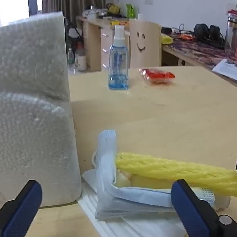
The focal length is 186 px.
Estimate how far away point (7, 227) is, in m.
0.07
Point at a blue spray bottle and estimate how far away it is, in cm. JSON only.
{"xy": [119, 62], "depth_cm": 33.8}
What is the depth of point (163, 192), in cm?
12.0
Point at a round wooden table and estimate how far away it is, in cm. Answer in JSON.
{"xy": [180, 114], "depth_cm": 30.1}
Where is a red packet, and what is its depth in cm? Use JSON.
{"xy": [158, 75], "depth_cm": 38.4}
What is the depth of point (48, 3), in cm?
260.8
